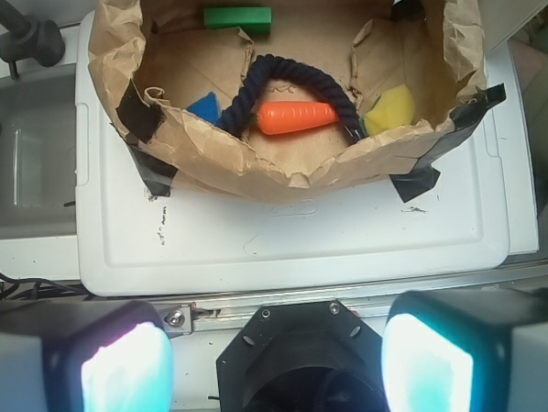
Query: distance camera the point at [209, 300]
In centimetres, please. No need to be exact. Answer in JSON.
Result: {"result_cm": 28}
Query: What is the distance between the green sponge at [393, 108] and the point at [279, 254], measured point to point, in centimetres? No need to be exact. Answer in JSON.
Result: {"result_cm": 16}
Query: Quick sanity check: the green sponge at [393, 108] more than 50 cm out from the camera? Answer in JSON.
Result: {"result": false}
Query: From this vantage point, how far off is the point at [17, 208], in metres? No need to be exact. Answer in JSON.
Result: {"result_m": 0.32}
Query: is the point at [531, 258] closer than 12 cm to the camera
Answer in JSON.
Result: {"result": false}
